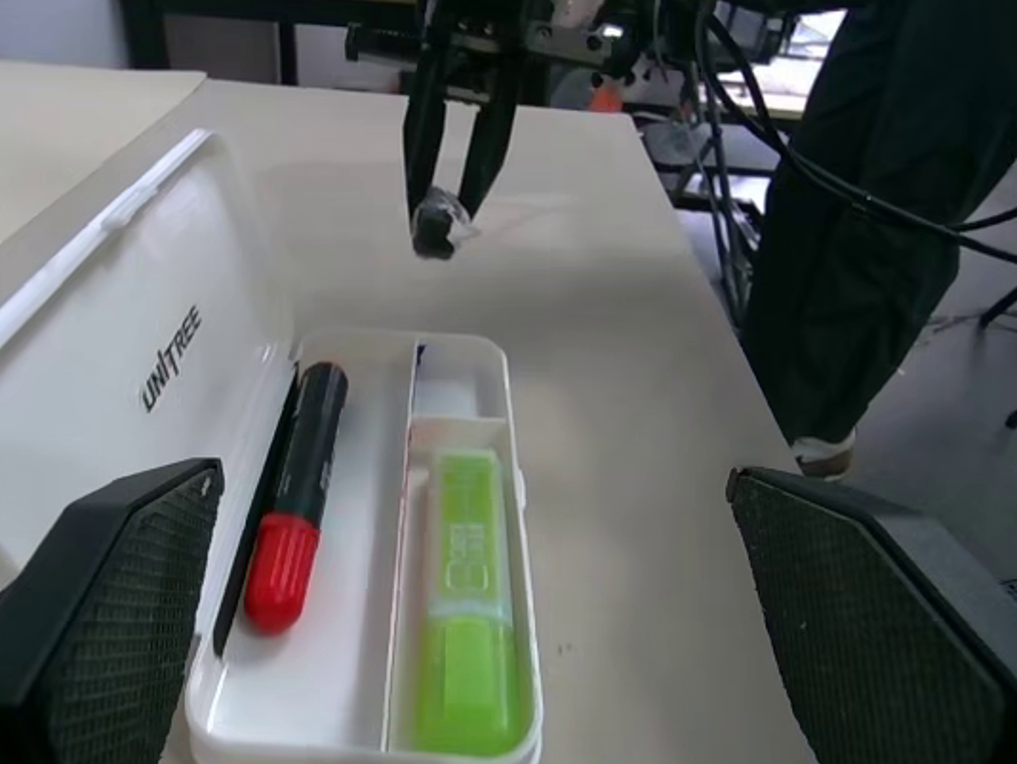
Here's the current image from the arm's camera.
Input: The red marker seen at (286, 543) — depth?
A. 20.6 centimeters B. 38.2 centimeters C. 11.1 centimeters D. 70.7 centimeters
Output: A
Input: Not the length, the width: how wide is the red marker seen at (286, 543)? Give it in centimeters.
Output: 1.5 centimeters
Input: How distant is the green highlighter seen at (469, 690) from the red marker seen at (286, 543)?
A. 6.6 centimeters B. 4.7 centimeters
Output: A
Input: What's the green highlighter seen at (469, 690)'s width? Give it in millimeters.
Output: 22 millimeters
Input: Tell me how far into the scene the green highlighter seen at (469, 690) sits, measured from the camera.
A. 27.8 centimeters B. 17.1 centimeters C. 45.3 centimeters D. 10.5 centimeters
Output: B
